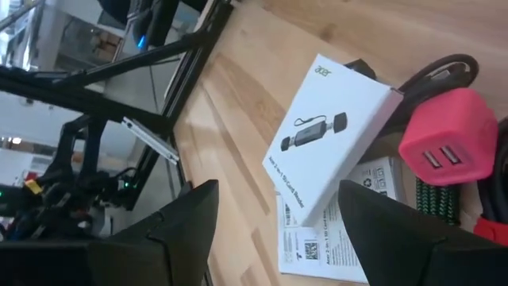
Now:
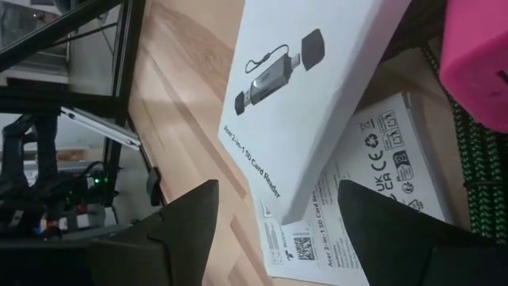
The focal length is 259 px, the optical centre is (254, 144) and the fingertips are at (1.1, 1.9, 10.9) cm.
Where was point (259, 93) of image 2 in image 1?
[301, 140]
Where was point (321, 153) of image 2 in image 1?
[335, 183]
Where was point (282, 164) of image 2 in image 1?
[309, 187]
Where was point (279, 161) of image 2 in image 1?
[307, 184]
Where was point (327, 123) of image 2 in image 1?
[341, 164]
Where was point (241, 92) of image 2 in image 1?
[288, 137]
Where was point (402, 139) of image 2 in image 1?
[385, 184]
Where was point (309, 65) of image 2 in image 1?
[336, 130]
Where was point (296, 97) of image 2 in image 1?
[325, 147]
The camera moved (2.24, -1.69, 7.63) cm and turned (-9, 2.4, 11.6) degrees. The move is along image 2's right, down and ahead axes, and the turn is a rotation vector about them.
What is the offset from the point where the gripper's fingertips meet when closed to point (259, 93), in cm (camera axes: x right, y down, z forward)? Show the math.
Match in image 1: (301, 140)
Lens distortion: small
With the camera's turn undone = (301, 140) rotated by (9, -2.4, -11.6) degrees = (285, 91)
Parallax in x = 285 - 259 = 26 px
Pixels from centre = 285 - 254 = 31 px
Depth = (focal length * move right - pixels from centre * move ahead) / parallax = (259 * 2.24 - 31 * 7.63) / 26 = (580.16 - 236.53) / 26 = 343.63 / 26 = 13.2 cm
Right of the camera = (x - centre x) * depth / focal length = (259 - 254) * 13.2 / 259 = 0.3 cm
Down from the camera = (y - centre y) * depth / focal length = (93 - 144) * 13.2 / 259 = -2.6 cm
From the fingertips = (right, down, depth) - fingertips = (0.3, -2.6, 13.2) - (1.1, 1.9, 10.9) = (-0.8, -4.5, 2.3) cm
Between the fingers? no
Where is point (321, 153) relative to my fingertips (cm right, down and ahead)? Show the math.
Match in image 1: (335, 183)
Lens distortion: small
With the camera's turn undone = (335, 183) rotated by (9, -2.4, -11.6) degrees = (325, 126)
Parallax in y = 126 - 153 = -27 px
Pixels from centre = 126 - 144 = -18 px
Depth = (focal length * move down - pixels from centre * move ahead) / parallax = (259 * (-1.69) - (-18) * 7.63) / (-27) = (-437.71 - (-137.34)) / (-27) = -300.37 / (-27) = 11.1 cm
Right of the camera = (x - centre x) * depth / focal length = (321 - 254) * 11.1 / 259 = 2.9 cm
Down from the camera = (y - centre y) * depth / focal length = (153 - 144) * 11.1 / 259 = 0.4 cm
From the fingertips = (right, down, depth) - fingertips = (2.9, 0.4, 11.1) - (1.1, 1.9, 10.9) = (1.8, -1.5, 0.2) cm
Between the fingers? maybe
